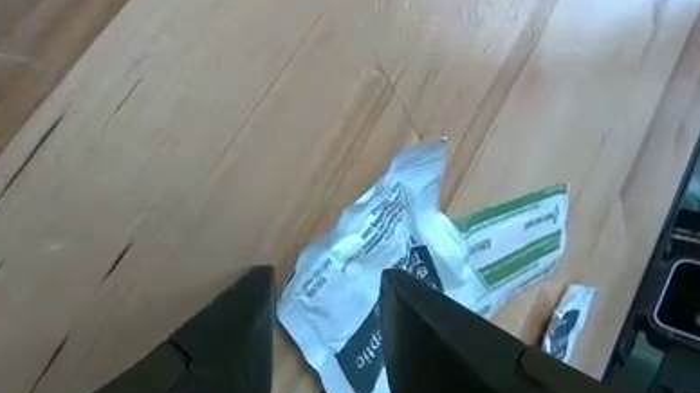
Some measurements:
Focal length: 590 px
Operator: In this image, which is closer: pixel (280, 148) or pixel (455, 253)?
Robot: pixel (280, 148)
Operator: At what distance from the camera does pixel (85, 132) appear?
Robot: around 2.9 inches
Operator: Measure the straight-line distance from pixel (280, 148) to pixel (419, 228).
Robot: around 1.8 inches
Operator: Compute the depth of pixel (103, 292) in camera coordinates.
Robot: around 3.2 inches
Operator: what is distance of pixel (349, 316) to the camera
Robot: around 4.7 inches
Operator: Tell me how far into the scene pixel (419, 228) sits, measured from the camera.
Robot: around 5.3 inches
Operator: Along the viewing direction, how far away is pixel (415, 157)?
Robot: around 5.1 inches
Operator: Can you measure pixel (349, 316) to pixel (455, 253)?
Robot: around 1.5 inches
